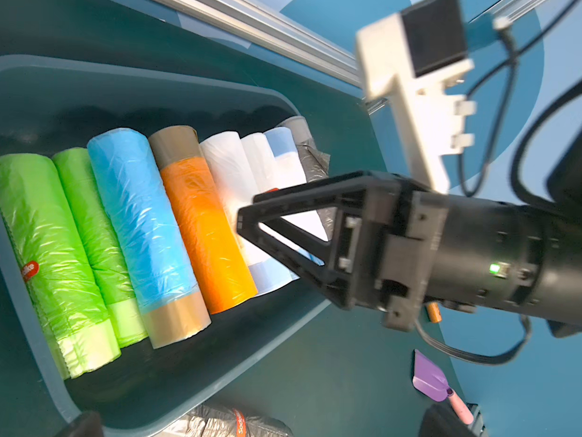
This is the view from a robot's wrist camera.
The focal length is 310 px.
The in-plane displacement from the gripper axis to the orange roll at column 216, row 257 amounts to 3.3 cm to the left and 3.6 cm down.
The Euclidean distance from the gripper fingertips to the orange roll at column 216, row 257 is 15.6 cm.
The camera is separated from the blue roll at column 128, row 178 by 21.7 cm.
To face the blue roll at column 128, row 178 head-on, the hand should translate 8.9 cm to the left and 2.2 cm up.
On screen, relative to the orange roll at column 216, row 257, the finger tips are lower.
